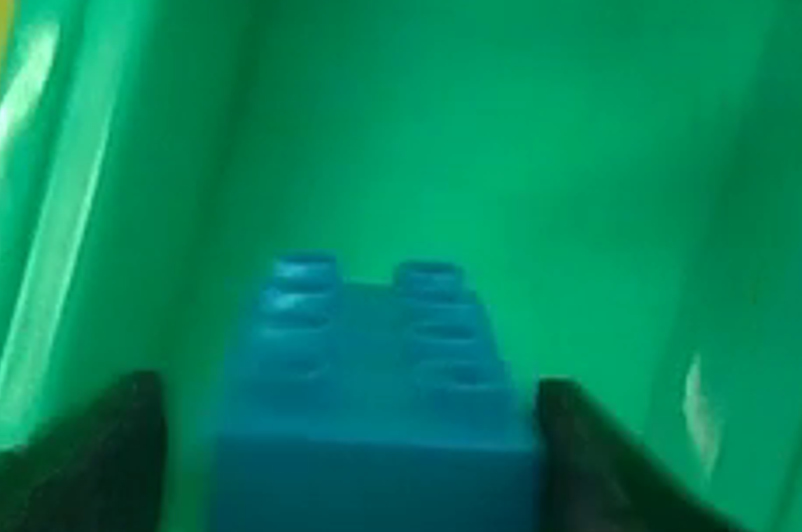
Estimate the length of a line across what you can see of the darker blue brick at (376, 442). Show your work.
Real size ≈ 3.0 cm
Endpoints: (210, 432), (532, 452)
Size in pixels = sqrt((532 - 210)^2 + (452 - 432)^2) = 323 px
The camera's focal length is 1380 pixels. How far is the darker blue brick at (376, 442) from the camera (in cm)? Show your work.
Distance = focal length * real size / size in pixels = 1380 * 3.0 / 323 = 12.8 cm
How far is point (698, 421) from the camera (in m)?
0.225
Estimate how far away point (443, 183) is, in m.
0.278
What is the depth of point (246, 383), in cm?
14.1
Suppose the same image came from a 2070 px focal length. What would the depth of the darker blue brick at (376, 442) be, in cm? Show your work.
Distance = focal length * real size / size in pixels = 2070 * 3.0 / 323 = 19.2 cm
